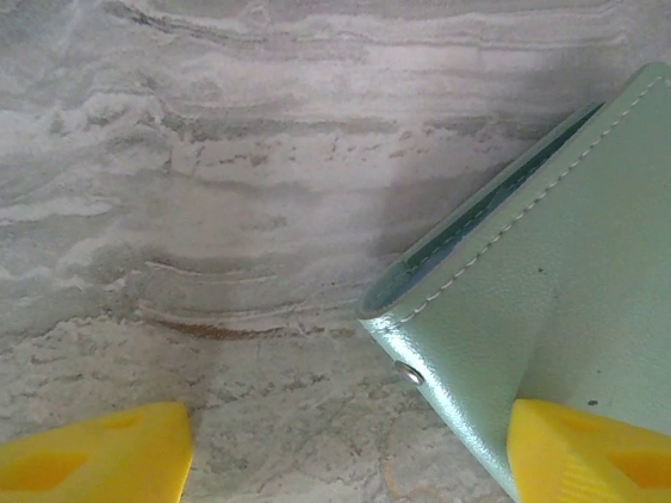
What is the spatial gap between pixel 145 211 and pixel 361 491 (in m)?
0.078

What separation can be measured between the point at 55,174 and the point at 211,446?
6.0 cm

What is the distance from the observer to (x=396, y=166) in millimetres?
96

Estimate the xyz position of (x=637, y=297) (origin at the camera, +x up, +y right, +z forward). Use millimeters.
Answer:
(-9, 60, 91)

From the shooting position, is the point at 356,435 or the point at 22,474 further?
the point at 356,435

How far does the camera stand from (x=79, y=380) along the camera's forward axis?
0.288ft

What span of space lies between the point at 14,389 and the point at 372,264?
0.071 metres

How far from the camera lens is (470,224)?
9.7 centimetres

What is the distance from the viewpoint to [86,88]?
8.0 centimetres

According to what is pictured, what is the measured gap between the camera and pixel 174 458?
0.087 m

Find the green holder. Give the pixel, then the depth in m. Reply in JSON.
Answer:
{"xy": [573, 262], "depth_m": 0.087}

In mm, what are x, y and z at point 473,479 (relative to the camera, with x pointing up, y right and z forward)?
(-56, 34, 114)

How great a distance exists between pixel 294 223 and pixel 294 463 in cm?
5.2

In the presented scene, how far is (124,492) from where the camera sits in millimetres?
69

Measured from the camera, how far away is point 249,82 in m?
0.086

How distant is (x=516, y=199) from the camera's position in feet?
0.274
